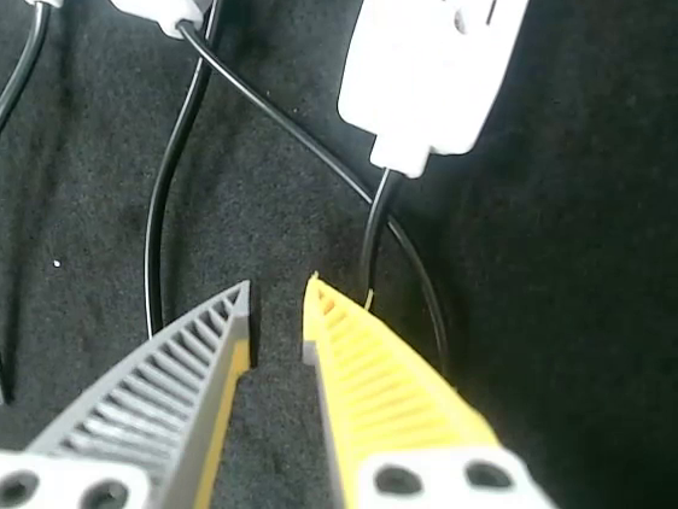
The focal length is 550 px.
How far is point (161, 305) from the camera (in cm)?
16.2
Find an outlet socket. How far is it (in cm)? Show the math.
Pixel: (440, 39)
Edges: (358, 18), (506, 65)
Size in pixels = sqrt((506 - 358)^2 + (65 - 18)^2) = 155 px
Physical size: about 3.4 cm
Distance from the camera = focal length * physical size / size in pixels = 550 * 3.4 / 155 = 12.1 cm
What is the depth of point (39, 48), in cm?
17.6
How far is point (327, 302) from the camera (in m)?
0.120
